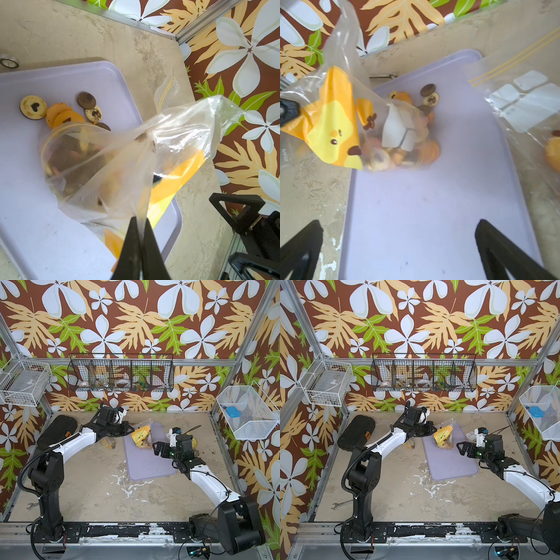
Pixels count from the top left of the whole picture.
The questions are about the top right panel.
hand lateral shift for the bag at (340, 121) ... 0.06 m left.
gripper approach distance the bag at (340, 121) ... 0.09 m.
Wrist-cam up/down from the gripper axis toward the bag at (340, 121) ... Up.
